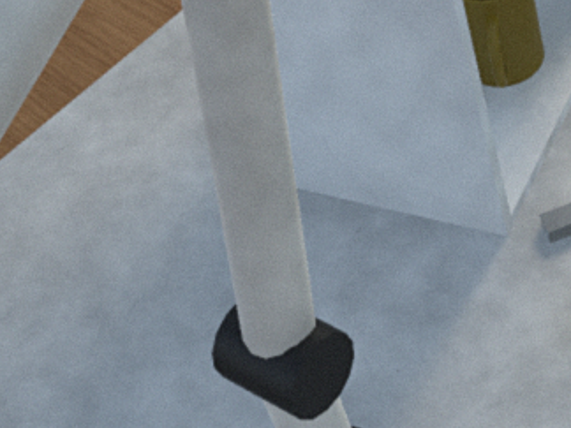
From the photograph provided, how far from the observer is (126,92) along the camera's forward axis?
172.4 centimetres

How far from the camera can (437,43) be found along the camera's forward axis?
135.4 centimetres

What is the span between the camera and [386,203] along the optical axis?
155.4cm

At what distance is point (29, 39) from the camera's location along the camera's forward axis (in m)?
0.890

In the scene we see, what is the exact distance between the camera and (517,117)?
5.169 ft

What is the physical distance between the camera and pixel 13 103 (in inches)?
35.13
